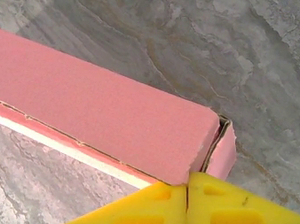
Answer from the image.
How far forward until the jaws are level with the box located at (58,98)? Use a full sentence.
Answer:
The remaining forward travel before the fingers are even with the box located at (58,98) is 21 millimetres.
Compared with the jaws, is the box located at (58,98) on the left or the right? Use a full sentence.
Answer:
Relative to my fingers, the box located at (58,98) is on my left.
